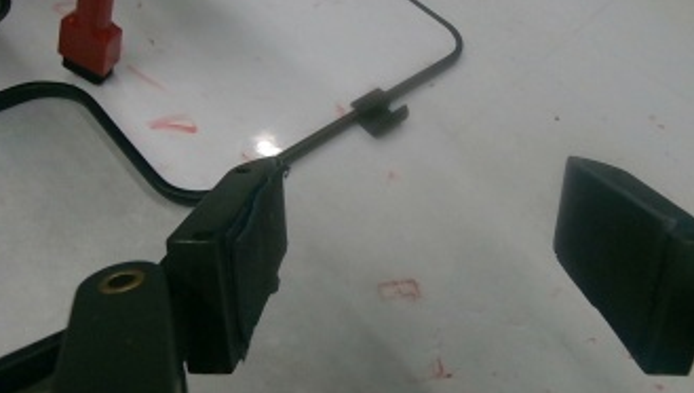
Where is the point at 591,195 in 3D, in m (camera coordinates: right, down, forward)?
(0.046, 0.000, 0.082)

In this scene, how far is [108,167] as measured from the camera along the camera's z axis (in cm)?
16.6

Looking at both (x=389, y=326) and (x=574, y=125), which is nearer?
(x=389, y=326)

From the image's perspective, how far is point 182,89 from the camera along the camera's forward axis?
18.5 cm

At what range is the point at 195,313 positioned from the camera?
74 millimetres

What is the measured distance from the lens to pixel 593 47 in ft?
0.796

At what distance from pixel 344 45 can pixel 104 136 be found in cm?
10.7

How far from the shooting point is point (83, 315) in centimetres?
6.5

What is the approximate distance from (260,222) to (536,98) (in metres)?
0.175

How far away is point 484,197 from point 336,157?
60mm

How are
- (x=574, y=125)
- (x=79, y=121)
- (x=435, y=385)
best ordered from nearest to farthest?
(x=435, y=385), (x=79, y=121), (x=574, y=125)

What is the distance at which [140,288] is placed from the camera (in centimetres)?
7.0

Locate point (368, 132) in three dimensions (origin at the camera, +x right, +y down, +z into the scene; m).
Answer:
(0.009, -0.027, 0.188)

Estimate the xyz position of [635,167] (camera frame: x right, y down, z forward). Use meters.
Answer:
(0.130, -0.013, 0.196)

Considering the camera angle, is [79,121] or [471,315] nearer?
[471,315]

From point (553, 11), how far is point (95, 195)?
253 millimetres

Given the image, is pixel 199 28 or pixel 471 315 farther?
pixel 199 28

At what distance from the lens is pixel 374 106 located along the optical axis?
0.191 metres

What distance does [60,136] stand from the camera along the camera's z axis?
170mm

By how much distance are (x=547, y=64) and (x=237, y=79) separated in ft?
0.510

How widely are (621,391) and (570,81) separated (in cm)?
14.9

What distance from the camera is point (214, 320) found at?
7.3cm

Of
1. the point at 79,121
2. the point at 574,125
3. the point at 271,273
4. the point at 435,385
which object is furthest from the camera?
the point at 574,125
